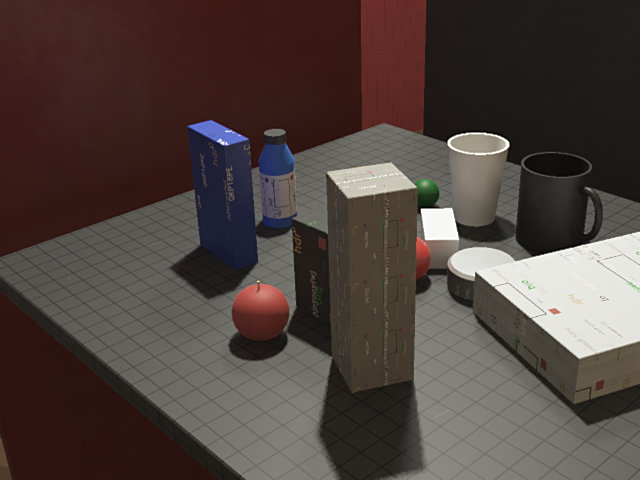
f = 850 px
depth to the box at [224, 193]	1.1 metres
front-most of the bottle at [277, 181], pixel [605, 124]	The bottle at [277, 181]
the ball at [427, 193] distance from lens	1.2 metres
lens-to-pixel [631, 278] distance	1.0 metres
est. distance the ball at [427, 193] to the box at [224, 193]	0.3 metres
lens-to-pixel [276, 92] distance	1.5 metres
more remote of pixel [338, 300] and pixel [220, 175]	Pixel [220, 175]
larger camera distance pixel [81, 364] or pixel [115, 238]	Pixel [81, 364]
